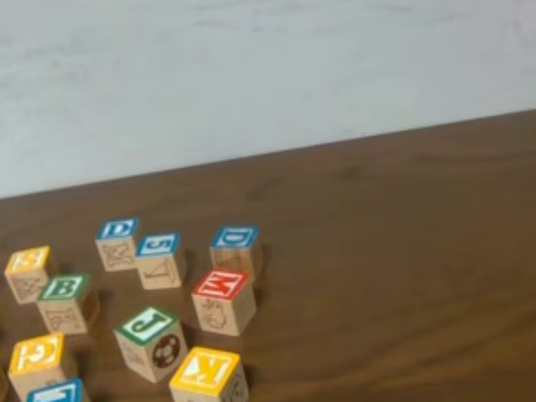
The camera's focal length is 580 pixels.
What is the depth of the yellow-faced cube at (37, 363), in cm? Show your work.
True size ~ 3.3 cm
Opposite edges: (10, 375), (65, 351)
Size in the image = sqrt((65 - 10)**2 + (375 - 351)**2) = 60 px
Distance from the camera = focal length * true size / size in the image = 580 * 3.3 / 60 = 31.9 cm
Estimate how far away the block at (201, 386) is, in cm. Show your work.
True size ~ 4.2 cm
Opposite edges: (172, 380), (247, 397)
Size in the image = sqrt((247 - 172)**2 + (397 - 380)**2) = 77 px
Distance from the camera = focal length * true size / size in the image = 580 * 4.2 / 77 = 31.6 cm
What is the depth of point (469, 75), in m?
0.594
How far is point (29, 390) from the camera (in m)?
0.334
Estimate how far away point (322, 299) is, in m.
0.393
